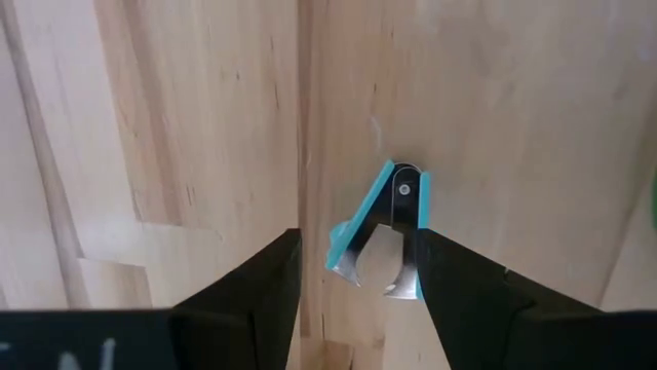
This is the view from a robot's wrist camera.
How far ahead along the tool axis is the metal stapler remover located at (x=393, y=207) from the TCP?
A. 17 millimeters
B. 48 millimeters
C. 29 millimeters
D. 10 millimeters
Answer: C
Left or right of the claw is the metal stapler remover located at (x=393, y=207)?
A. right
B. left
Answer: A
